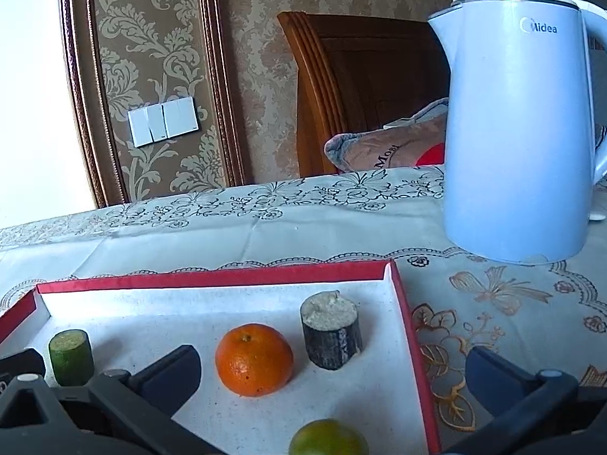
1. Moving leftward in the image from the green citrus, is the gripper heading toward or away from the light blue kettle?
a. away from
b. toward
a
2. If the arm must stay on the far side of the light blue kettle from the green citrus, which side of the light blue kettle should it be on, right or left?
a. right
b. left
a
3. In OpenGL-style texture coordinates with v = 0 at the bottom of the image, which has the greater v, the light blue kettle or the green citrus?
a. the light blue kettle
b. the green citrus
a
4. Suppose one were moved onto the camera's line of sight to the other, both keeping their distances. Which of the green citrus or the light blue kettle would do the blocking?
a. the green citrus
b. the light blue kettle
a
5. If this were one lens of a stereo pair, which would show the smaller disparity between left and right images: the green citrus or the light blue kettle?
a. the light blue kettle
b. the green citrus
a
